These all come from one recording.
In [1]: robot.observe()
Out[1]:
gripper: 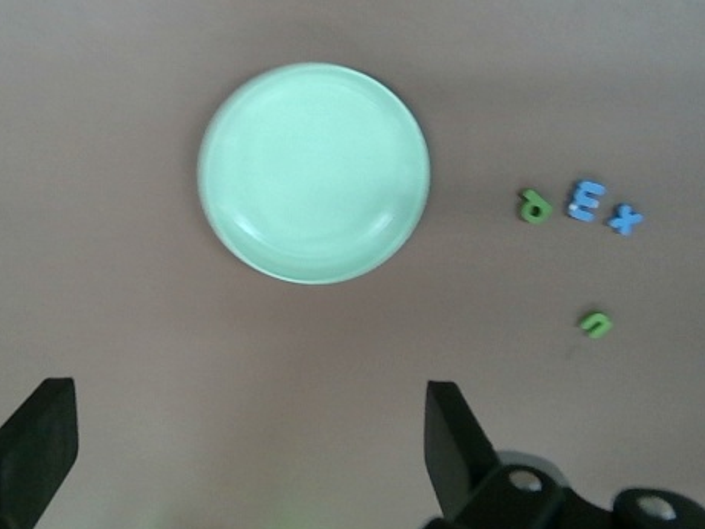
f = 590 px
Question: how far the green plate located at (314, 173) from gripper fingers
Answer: ~38.9 cm.

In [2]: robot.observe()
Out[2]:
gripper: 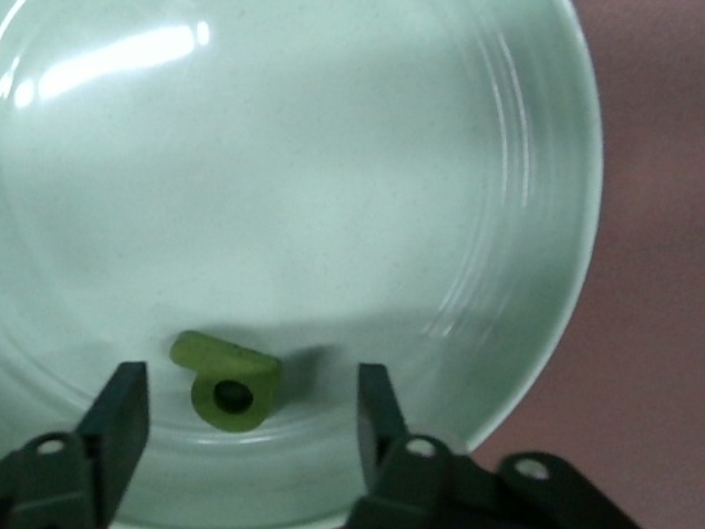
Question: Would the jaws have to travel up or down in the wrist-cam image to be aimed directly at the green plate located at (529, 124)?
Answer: Up.

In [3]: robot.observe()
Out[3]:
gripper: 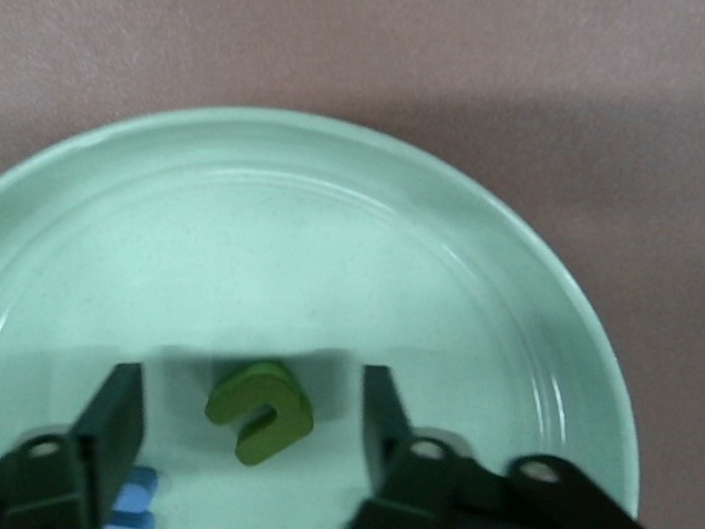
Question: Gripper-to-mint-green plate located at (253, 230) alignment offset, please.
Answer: Right: 0.1 cm, up: 5.2 cm.

